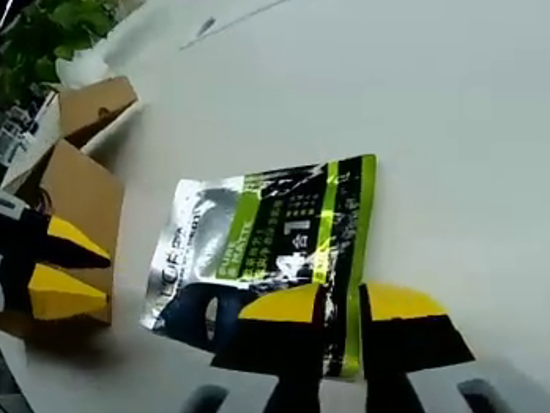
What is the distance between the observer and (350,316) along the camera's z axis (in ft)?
0.49

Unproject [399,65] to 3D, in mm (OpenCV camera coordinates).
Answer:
(83, -94, 198)

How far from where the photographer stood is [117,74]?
24.49 inches

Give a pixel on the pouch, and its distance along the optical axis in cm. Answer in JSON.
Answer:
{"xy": [263, 235], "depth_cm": 19.4}

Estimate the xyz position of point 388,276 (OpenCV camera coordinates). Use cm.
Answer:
(5.1, 3.4, 14.7)

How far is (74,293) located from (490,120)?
24.6 centimetres

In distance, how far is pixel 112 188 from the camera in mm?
318

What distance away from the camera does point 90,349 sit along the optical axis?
25.8 centimetres

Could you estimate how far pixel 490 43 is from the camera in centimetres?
16.1

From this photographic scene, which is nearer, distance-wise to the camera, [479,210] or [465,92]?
[479,210]

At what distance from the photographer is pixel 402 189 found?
161mm

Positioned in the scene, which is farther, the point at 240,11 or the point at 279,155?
the point at 240,11

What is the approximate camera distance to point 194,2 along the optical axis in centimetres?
58.2

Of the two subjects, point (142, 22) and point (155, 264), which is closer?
point (155, 264)

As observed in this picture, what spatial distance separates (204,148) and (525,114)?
242mm

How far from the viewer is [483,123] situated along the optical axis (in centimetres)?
14.7

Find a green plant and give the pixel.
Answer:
(63, 19)

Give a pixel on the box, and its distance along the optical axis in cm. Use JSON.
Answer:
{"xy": [70, 180], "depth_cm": 26.9}

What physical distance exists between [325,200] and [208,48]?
31.1 centimetres

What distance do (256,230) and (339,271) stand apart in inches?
2.49
